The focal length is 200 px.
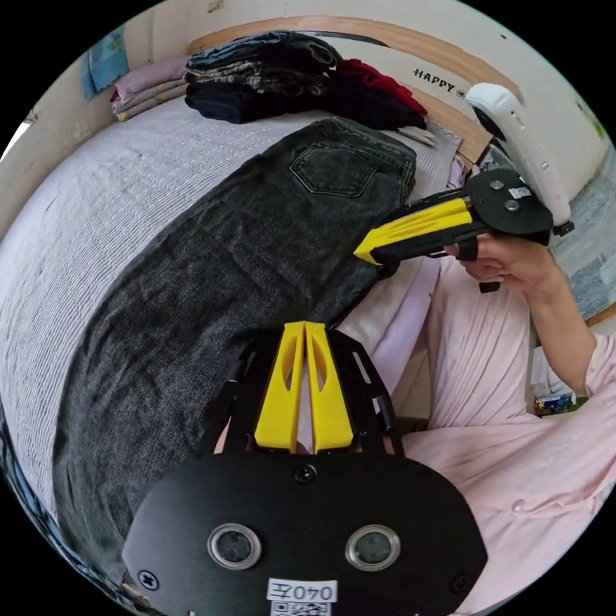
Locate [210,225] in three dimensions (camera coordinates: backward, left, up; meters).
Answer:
(-0.214, 0.118, 0.101)

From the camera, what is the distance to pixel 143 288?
0.167m

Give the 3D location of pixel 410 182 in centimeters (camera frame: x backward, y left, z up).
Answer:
(-32.1, -20.1, 25.2)

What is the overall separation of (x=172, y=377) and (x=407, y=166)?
541 mm

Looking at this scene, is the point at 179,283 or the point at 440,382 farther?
the point at 440,382

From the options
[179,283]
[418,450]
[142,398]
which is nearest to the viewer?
[142,398]

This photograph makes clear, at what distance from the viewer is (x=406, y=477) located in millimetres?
40

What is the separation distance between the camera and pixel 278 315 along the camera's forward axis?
0.626 feet

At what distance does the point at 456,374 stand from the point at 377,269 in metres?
0.250

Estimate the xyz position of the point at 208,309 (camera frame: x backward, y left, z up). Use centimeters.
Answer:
(-18.1, 9.8, -0.1)

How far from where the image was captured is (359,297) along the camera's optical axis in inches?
8.99

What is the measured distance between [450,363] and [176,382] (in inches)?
16.37

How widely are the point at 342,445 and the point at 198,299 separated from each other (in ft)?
0.607

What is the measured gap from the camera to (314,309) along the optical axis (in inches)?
8.01

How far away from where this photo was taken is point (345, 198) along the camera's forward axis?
271mm

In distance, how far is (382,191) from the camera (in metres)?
0.285

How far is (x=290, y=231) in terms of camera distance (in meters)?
0.235

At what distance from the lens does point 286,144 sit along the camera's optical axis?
1.012 feet

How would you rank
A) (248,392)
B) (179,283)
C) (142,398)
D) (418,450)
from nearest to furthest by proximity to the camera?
(248,392) → (142,398) → (179,283) → (418,450)

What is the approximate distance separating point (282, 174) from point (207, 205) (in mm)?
130

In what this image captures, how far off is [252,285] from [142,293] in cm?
12.1

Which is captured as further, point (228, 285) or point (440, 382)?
point (440, 382)

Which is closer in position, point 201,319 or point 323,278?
point 201,319
